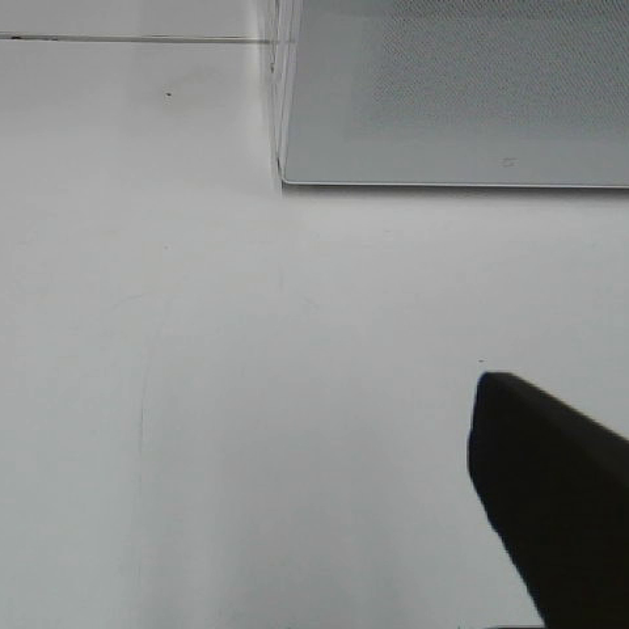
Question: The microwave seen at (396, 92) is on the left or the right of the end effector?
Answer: Going by the photo, right.

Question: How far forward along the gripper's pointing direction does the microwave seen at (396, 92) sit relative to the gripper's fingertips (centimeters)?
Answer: 37.7 cm more.

